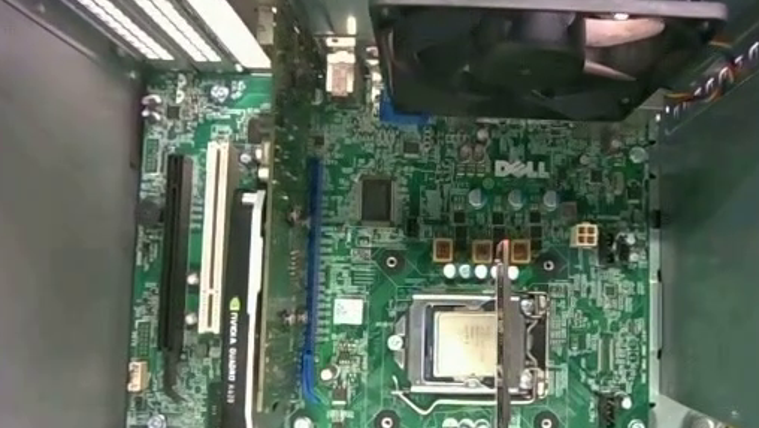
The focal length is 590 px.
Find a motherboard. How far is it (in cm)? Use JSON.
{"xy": [324, 234], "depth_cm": 28.2}
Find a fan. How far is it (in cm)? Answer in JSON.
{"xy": [574, 39], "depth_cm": 17.9}
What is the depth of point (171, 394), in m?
0.266
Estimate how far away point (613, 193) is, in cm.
29.0
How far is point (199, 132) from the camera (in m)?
0.281
